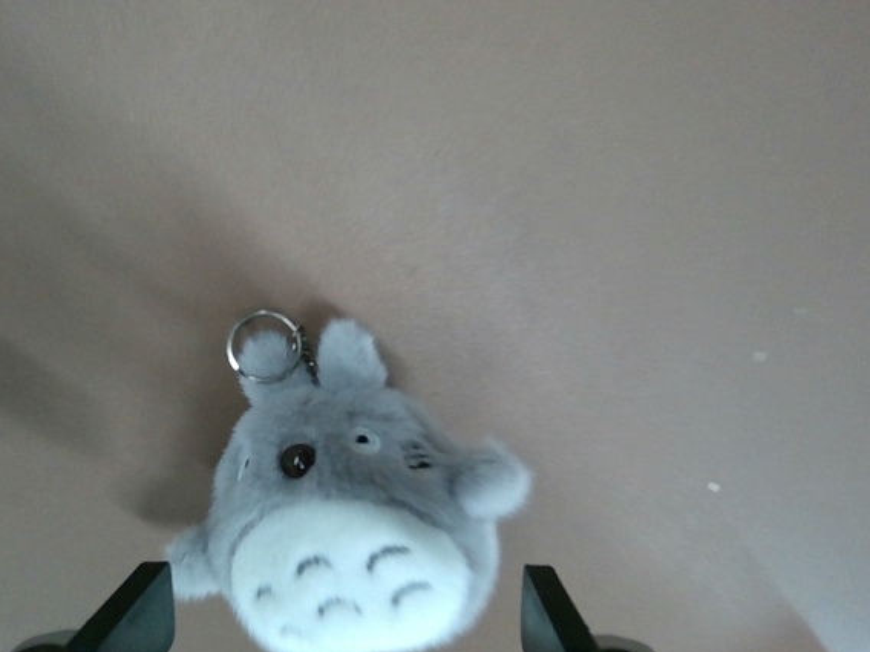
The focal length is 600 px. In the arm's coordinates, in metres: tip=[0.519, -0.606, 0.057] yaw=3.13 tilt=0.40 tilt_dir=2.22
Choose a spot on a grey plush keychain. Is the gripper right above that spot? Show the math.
Grey plush keychain: at (345, 528)
Spot straight below the gripper: (347, 598)
Offset right in the image ≈ 0.000 m
Offset up in the image ≈ 0.028 m
Image right, in the arm's axes = (cos(yaw), sin(yaw)) = (cos(3.13), sin(3.13)) = (-1.000, 0.012)
Image up, in the arm's axes = (-sin(yaw), cos(yaw)) = (-0.012, -1.000)
Move = offset right * image right + offset up * image up = 0.000 * (-1.000, 0.012) + 0.028 * (-0.012, -1.000) = (0.000, -0.028) m
New position = tip + move = (0.519, -0.606) + (0.000, -0.028) = (0.519, -0.634) m
Length of the move = sqrt(0.000^2 + (-0.028)^2) = 0.028 m
Lined up (within 0.02 m)? 0.028 >= 0.02, so no
